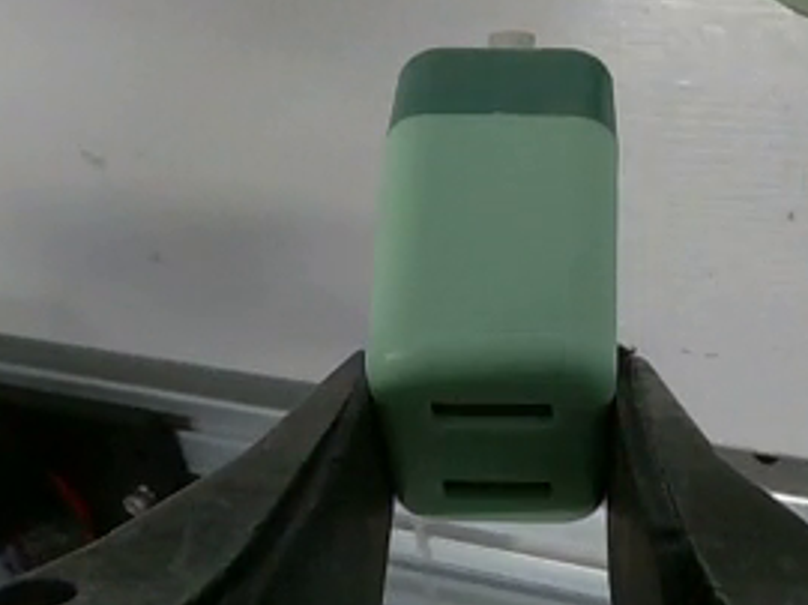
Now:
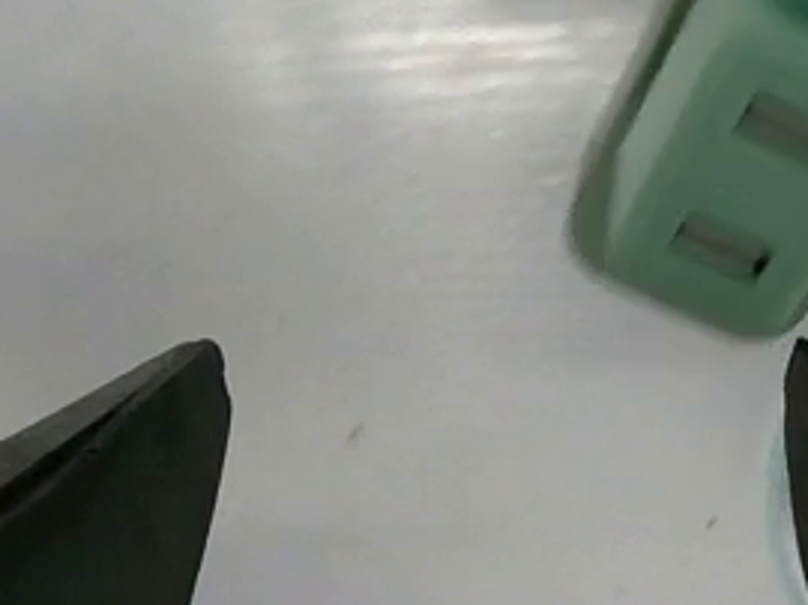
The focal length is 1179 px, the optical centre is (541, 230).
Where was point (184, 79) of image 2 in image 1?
out of view
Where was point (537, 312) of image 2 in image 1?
[663, 3]
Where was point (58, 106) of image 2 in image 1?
out of view
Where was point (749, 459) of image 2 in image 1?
out of view
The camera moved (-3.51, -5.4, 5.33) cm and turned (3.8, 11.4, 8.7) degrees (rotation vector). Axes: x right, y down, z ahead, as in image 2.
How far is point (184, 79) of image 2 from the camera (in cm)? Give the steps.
Match in image 1: out of view, so can't triangulate
Estimated depth ≈ 23.4 cm
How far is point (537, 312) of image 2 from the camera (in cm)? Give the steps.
Match in image 1: (663, 3)
Lens distortion: small
With the camera's turn undone = (663, 3) rotated by (-3.8, -11.4, -8.7) degrees = (399, 85)
Shift in y = 85 − 312 = -227 px
Pixels from centre = 85 − 230 = -145 px
Depth = (focal length × move down − pixels from centre × move ahead) / shift = (1179 × (-5.4) − (-145) × 5.33) / (-227) = (-6366.6 − (-772.85)) / (-227) = -5593.75 / (-227) = 24.6 cm
